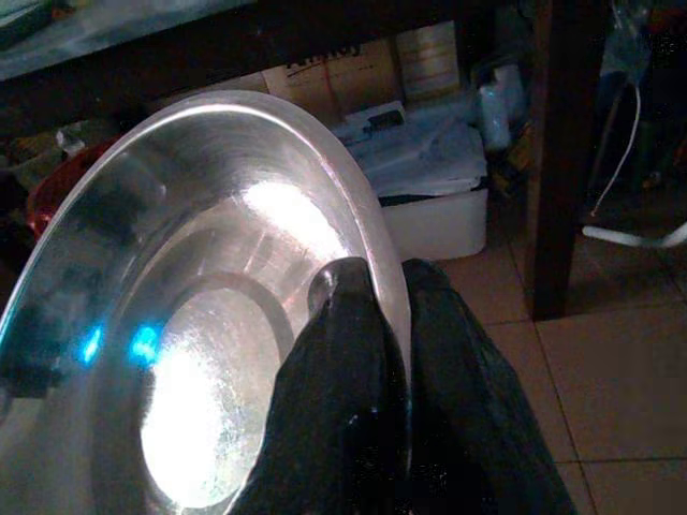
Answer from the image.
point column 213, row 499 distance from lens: 12 centimetres
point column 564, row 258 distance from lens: 75 centimetres
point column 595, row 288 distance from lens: 90 centimetres
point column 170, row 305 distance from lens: 16 centimetres
